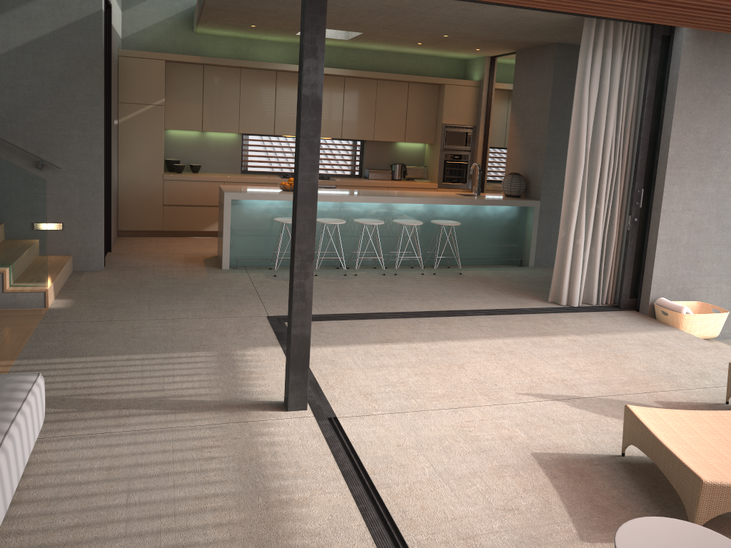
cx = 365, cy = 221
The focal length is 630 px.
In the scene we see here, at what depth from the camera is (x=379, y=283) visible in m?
7.09

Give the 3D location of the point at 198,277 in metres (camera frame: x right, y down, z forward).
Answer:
(-1.82, 0.61, 6.89)

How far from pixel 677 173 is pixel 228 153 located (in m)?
6.26

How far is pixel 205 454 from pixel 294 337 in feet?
2.67

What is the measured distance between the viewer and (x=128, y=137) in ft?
28.5

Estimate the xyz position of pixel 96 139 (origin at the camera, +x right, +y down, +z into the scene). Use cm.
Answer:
(-285, -87, 669)

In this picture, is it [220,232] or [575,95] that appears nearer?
[575,95]

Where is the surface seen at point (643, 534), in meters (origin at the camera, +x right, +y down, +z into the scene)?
(0.97, 1.09, 2.20)

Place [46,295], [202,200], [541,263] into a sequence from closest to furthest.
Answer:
[46,295], [541,263], [202,200]

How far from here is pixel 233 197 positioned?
284 inches

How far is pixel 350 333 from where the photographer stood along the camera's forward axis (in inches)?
211

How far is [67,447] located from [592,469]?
2.76 metres

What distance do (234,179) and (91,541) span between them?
22.8 ft

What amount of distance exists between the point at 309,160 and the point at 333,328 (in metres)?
2.27

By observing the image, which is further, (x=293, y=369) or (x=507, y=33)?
(x=507, y=33)

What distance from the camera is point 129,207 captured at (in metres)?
8.83

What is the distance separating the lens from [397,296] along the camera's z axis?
6585 mm

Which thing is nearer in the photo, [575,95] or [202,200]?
[575,95]

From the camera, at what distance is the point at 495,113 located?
10492 mm

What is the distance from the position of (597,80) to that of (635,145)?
2.70 ft

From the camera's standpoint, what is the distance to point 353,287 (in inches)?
269

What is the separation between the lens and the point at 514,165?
9045mm

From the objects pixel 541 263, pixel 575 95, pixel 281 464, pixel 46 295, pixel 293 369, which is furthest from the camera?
pixel 541 263
